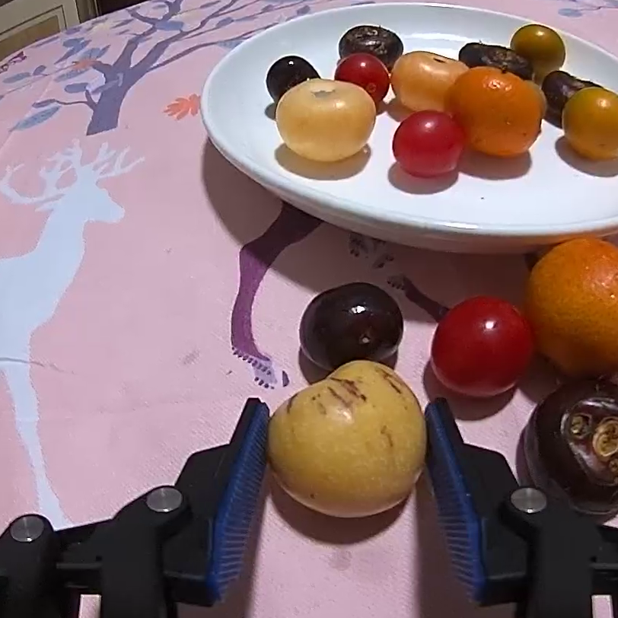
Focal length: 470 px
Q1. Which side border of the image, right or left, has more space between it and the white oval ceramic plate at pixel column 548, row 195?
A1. left

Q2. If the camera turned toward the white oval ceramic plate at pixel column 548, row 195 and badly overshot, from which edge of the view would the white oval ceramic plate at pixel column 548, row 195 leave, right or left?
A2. left

